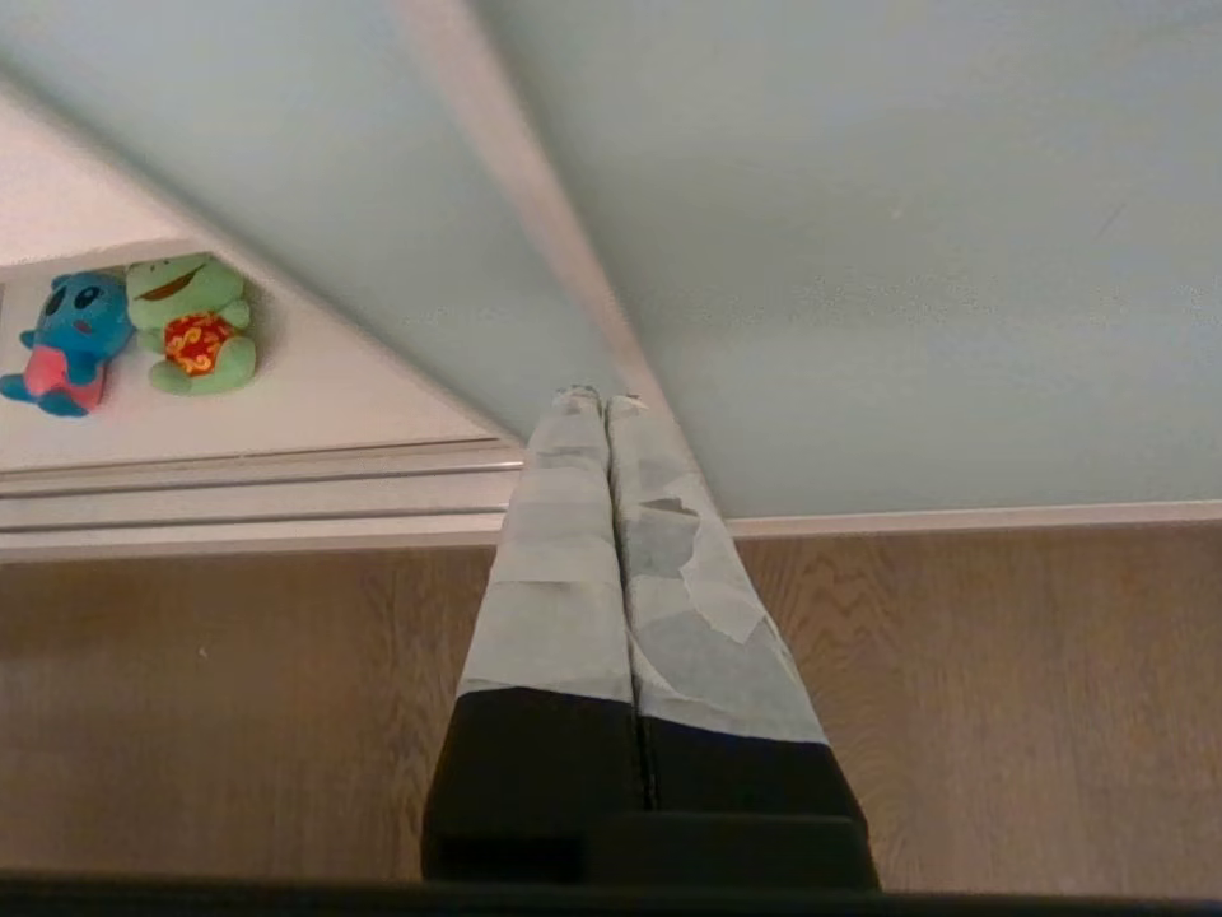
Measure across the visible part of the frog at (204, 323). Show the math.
Real span ≈ 12.6 cm
Endpoints: (138, 331), (249, 318)
Span in pixels = √((249 − 138)² + (331 − 318)²) = 112 px
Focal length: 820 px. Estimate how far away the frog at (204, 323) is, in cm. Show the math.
Distance from the camera = focal length × real span ÷ span in pixels = 820 × 12.6 ÷ 112 = 92.2 cm
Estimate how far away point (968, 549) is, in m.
0.807
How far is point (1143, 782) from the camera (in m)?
0.737
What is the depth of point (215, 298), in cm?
89.6
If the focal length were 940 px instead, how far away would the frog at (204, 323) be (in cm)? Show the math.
Distance from the camera = focal length × real span ÷ span in pixels = 940 × 12.6 ÷ 112 = 105.8 cm
